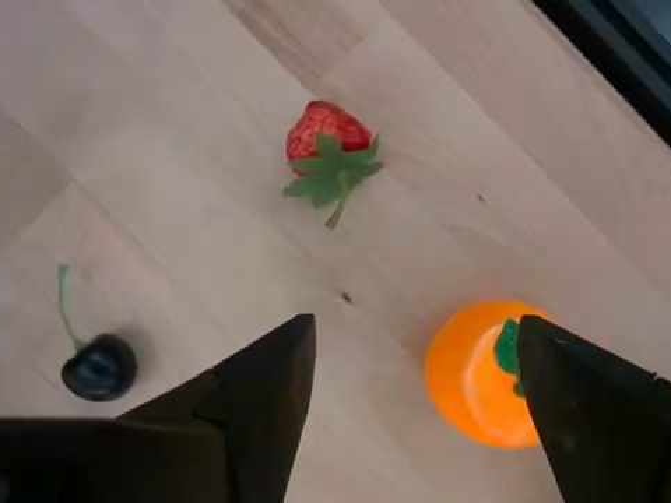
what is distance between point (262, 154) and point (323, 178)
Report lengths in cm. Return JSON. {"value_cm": 3.7}
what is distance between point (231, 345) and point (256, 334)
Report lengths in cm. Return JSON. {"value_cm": 1.1}
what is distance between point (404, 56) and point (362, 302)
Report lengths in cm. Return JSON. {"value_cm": 10.1}
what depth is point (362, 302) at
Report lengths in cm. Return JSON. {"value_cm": 18.3}
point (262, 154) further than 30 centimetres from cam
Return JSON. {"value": false}
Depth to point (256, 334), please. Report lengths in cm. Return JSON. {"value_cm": 18.5}
